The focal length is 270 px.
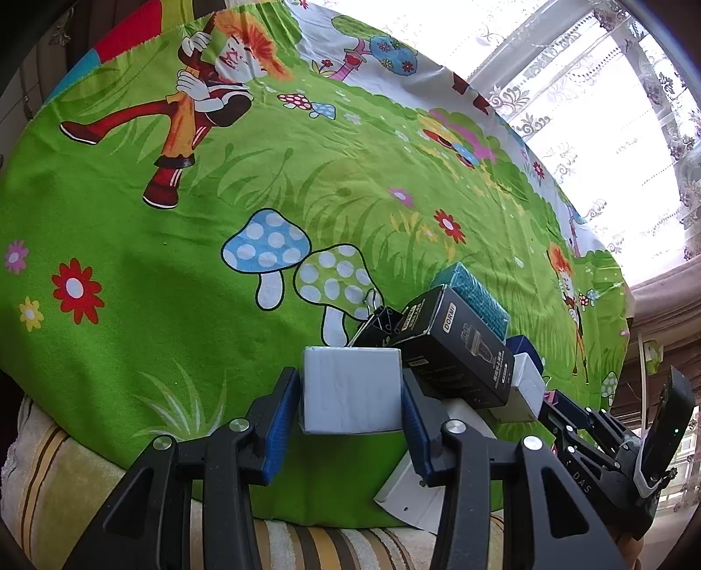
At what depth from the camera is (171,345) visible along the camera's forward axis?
11.2 cm

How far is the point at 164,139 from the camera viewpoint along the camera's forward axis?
135mm

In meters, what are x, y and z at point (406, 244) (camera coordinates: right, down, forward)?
(0.047, -0.045, 0.201)

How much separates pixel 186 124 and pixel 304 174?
109 mm

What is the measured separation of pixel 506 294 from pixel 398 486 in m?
0.215

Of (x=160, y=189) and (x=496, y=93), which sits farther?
(x=496, y=93)

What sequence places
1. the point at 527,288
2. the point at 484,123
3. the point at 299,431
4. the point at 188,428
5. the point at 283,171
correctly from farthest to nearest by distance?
the point at 484,123
the point at 527,288
the point at 283,171
the point at 299,431
the point at 188,428

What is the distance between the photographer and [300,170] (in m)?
0.183

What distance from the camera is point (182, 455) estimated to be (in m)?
0.063

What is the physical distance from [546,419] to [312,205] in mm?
260

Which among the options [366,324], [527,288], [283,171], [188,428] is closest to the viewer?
[188,428]

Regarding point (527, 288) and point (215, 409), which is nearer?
point (215, 409)

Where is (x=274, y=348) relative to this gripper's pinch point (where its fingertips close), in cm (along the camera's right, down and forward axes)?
(-3.6, -1.1, 0.3)

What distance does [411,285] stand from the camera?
0.189 m

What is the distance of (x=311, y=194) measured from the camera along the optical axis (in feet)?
0.589

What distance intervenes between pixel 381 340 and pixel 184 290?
0.109 metres

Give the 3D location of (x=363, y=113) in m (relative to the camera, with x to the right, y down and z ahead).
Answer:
(0.021, -0.219, 0.256)

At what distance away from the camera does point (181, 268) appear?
0.124m

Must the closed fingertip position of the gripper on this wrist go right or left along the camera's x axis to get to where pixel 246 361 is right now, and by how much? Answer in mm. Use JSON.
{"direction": "left", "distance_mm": 49}

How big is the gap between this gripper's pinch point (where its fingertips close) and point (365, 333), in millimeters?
26

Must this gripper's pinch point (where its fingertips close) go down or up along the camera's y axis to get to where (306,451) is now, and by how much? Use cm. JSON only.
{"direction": "down", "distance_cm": 4.2}

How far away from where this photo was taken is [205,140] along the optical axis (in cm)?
15.6

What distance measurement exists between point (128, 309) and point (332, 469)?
5.38 inches

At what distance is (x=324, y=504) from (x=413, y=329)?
110 millimetres

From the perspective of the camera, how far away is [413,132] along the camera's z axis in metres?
0.287

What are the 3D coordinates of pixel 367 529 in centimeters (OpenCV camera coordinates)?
(1.3, 13.8, 12.2)

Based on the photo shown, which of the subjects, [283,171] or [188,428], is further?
[283,171]
